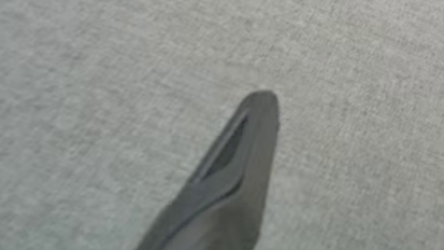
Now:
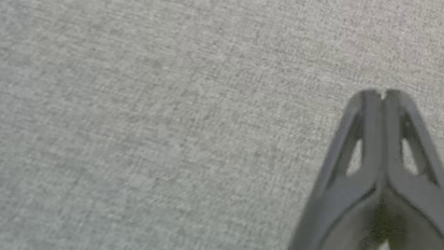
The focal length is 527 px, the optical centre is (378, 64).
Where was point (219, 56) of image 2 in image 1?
[300, 22]
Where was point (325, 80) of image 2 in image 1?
[388, 52]
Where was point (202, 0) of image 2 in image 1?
out of view
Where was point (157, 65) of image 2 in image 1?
[249, 23]
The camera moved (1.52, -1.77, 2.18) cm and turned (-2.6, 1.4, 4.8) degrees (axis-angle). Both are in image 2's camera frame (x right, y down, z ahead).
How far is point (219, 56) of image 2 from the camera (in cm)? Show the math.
In image 1: (300, 22)
Lens distortion: small
With the camera's turn undone = (300, 22) rotated by (2.6, -1.4, -4.8) degrees = (282, 5)
Disparity in x = 282 - 219 = 63 px
Pixels from centre = 282 - 378 = -96 px
Depth = (focal length * move right - pixels from centre * move ahead) / disparity = (527 * 1.52 - (-96) * 2.18) / 63 = (801.04 - (-209.28)) / 63 = 1010.32 / 63 = 16.0 cm
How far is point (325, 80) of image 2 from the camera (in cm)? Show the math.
In image 1: (388, 52)
Lens distortion: small
With the camera's turn undone = (388, 52) rotated by (2.6, -1.4, -4.8) degrees = (373, 28)
Disparity in y = 28 - 80 = -52 px
Pixels from centre = 28 - 64 = -36 px
Depth = (focal length * move down - pixels from centre * move ahead) / disparity = (527 * (-1.77) - (-36) * 2.18) / (-52) = (-932.79 - (-78.48)) / (-52) = -854.31 / (-52) = 16.4 cm
